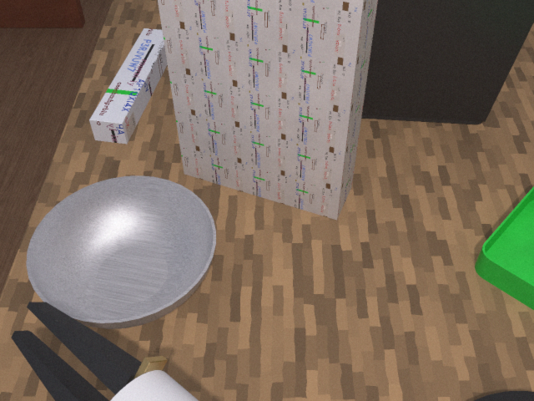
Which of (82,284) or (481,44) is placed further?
(481,44)

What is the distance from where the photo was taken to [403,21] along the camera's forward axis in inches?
25.18

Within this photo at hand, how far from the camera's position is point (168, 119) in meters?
0.800

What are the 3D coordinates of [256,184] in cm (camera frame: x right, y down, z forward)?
(-1.2, -1.9, 68.6)

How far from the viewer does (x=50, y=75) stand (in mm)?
2124

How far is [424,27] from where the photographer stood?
2.117ft

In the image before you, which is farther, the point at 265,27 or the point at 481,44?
the point at 481,44

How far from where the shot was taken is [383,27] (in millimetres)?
651

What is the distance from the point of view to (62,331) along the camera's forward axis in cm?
43.8

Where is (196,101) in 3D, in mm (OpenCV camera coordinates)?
(-75, -105, 632)

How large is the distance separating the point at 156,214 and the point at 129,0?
1.709ft

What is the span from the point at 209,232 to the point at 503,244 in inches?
12.57

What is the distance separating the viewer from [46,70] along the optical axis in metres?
2.145

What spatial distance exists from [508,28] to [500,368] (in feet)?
1.153

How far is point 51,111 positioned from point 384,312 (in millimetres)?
1676

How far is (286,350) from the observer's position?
0.565 meters

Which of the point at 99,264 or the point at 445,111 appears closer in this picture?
the point at 99,264
